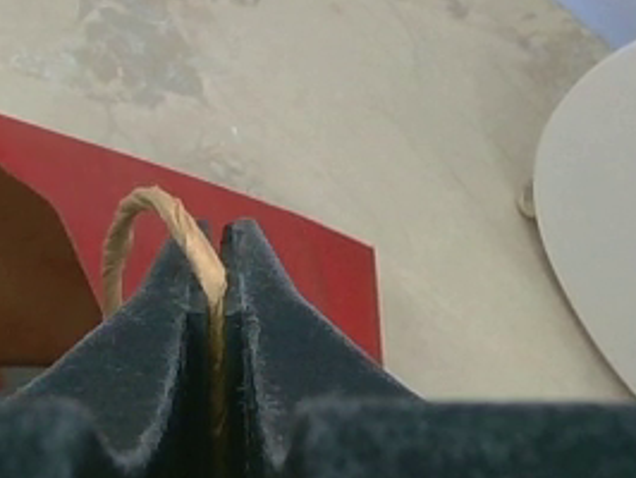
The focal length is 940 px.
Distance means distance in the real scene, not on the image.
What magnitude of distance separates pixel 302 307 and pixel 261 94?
19.21 inches

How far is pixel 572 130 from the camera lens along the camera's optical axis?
53.1cm

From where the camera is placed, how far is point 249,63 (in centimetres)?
58.7

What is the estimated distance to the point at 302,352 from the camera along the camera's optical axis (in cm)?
9.3

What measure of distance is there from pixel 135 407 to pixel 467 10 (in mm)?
628

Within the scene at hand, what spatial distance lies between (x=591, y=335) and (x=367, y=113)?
0.191 meters

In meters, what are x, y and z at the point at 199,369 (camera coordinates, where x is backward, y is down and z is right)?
(-0.088, 0.012, -0.011)

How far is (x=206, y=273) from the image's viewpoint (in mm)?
116

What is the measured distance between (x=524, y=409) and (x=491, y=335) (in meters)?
0.556

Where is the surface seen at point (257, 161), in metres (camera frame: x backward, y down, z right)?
(-0.564, -0.047, -0.037)

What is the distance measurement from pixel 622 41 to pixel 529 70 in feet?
0.305

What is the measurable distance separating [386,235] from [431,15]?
0.574ft

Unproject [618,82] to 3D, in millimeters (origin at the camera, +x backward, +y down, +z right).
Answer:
(-489, -81, 152)

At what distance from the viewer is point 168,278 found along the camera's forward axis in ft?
0.375

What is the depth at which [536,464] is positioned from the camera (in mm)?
35

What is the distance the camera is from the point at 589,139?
523 mm

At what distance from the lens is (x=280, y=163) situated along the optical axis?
1.870ft

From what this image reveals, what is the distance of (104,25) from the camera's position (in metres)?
0.558
